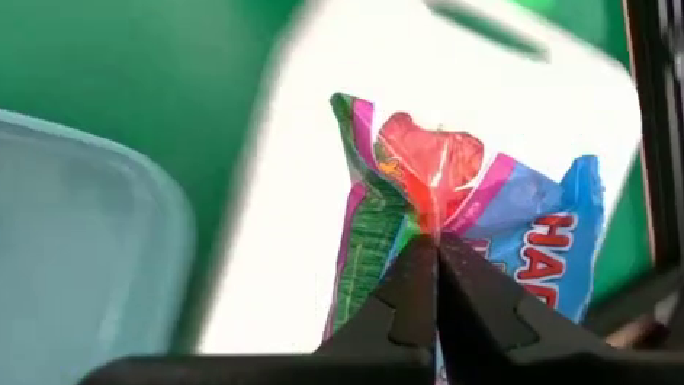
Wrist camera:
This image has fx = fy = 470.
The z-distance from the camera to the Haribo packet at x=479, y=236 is 10.5cm.
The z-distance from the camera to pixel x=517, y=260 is 10.8cm.
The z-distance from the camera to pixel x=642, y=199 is 30.1cm.
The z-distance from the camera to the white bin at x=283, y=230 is 21.9cm.
